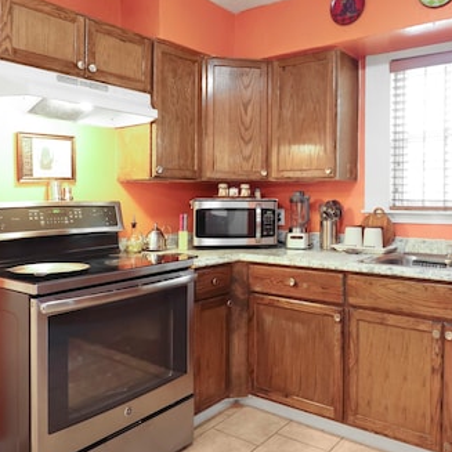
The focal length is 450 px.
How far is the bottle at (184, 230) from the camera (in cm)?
289.5
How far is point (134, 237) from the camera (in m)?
2.588
